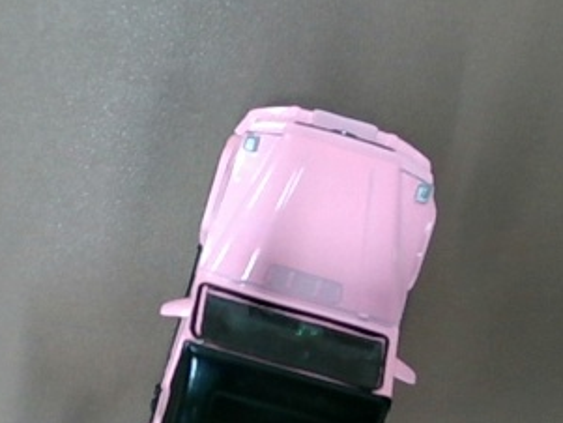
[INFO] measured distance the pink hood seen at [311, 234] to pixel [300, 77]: 46 mm
